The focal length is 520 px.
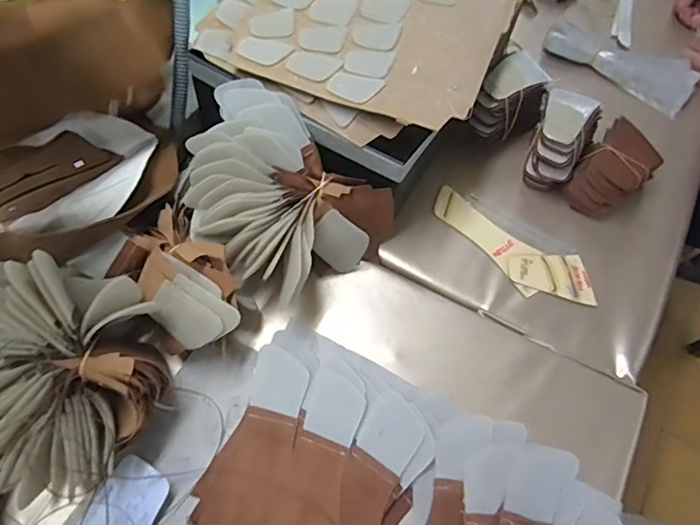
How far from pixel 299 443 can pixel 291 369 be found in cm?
6.4

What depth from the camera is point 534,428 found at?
1.494 ft

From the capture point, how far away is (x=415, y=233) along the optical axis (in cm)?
56.1

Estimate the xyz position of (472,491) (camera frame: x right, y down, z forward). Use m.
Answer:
(0.098, 0.184, 0.421)

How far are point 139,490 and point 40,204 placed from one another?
9.87 inches

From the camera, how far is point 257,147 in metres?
0.448

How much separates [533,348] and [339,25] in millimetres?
365

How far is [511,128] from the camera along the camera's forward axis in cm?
58.4

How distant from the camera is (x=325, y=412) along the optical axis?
45.2 cm

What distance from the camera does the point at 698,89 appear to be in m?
0.671

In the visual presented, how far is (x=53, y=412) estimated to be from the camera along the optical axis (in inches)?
15.86

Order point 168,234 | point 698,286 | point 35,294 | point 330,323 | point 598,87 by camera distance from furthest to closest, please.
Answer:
point 698,286 > point 598,87 > point 330,323 > point 168,234 > point 35,294

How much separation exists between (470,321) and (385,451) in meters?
0.151

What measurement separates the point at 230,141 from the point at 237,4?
0.558 feet

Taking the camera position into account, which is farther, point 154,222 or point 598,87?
point 598,87

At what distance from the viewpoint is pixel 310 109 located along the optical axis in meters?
0.470

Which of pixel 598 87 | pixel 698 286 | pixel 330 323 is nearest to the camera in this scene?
pixel 330 323

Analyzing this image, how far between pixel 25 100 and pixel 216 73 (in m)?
0.178

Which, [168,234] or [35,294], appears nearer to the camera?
[35,294]

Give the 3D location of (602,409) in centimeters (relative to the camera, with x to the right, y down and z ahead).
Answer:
(22.6, 13.2, 46.9)

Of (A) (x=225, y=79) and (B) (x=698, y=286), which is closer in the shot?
(A) (x=225, y=79)

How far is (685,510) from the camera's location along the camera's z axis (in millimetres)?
1092

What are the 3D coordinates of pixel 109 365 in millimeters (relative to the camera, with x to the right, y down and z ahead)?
(-183, 78, 397)
